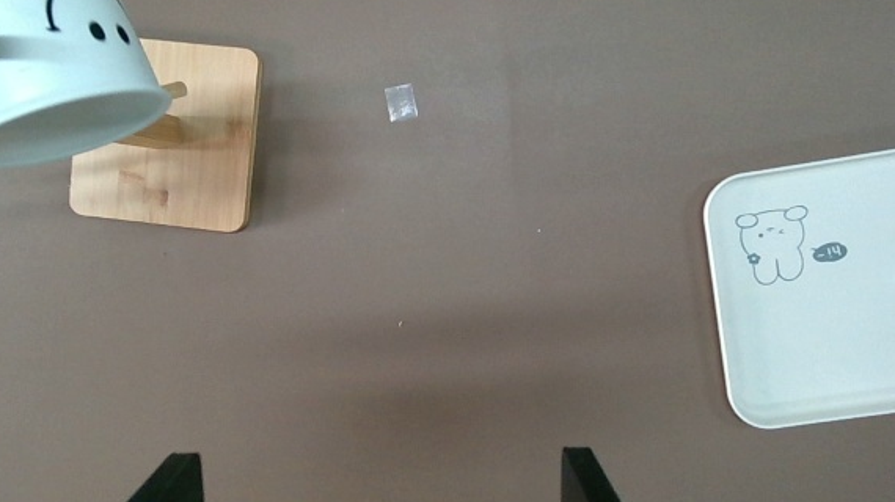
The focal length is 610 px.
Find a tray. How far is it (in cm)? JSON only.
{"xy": [815, 243], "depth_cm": 51.2}
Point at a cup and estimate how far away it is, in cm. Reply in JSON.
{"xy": [36, 54], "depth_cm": 23.3}
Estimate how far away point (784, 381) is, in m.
0.517
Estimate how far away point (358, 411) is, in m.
0.545
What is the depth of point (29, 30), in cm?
23.2
